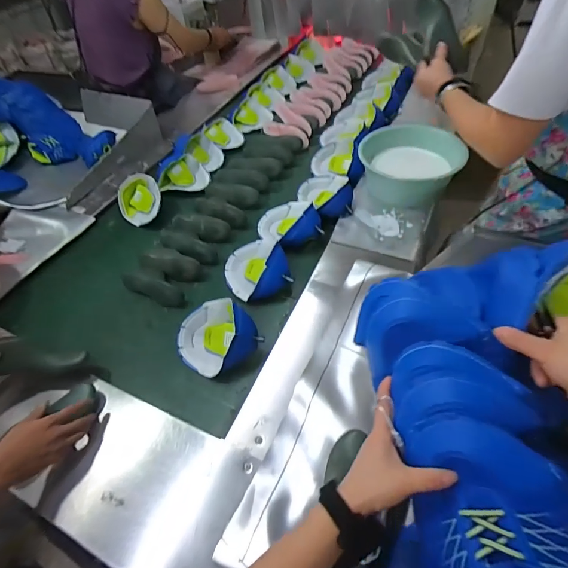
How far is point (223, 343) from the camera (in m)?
0.760
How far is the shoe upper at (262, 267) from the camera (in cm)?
94.3
